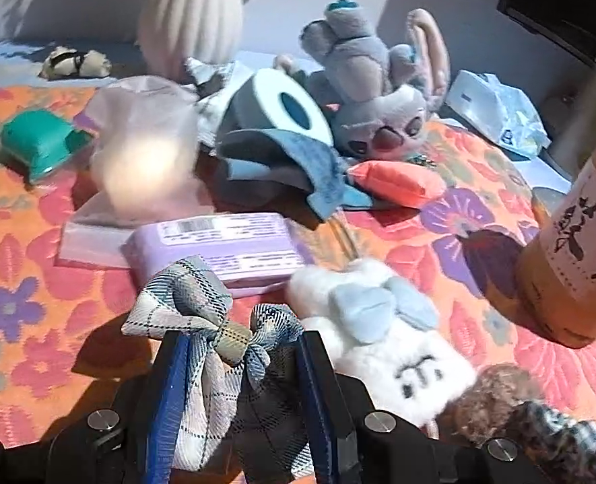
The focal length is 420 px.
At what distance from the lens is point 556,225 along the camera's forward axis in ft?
0.806

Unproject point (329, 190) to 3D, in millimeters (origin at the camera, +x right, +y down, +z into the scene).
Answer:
(19, -30, 242)

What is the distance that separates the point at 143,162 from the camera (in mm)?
192

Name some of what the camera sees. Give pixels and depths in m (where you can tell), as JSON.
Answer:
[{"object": "white vase", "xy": [189, 16], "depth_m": 0.282}, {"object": "blue bow", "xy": [364, 314], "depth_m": 0.168}, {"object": "plaid fabric bow", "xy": [223, 359], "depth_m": 0.115}, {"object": "pen holder", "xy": [594, 252], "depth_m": 0.213}, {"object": "clear bag", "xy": [135, 164]}, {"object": "purple pack", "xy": [216, 252], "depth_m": 0.189}]

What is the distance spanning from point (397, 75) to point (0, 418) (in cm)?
30.2

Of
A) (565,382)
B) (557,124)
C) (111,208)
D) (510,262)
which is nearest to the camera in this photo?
(111,208)

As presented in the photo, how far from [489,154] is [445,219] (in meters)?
0.164

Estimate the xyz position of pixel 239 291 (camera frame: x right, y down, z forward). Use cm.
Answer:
(-2.7, 2.3, 19.4)

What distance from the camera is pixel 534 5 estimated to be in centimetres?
38.2

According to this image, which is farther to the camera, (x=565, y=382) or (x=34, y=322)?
(x=565, y=382)

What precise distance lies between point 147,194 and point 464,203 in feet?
0.837

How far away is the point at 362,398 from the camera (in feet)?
0.296

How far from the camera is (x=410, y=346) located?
0.166 meters

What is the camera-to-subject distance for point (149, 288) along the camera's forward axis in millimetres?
129

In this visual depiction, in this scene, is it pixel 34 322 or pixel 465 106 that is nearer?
pixel 34 322

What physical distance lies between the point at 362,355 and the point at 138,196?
128 mm

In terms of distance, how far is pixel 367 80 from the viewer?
26.7 centimetres

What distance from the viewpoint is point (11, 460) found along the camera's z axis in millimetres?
60
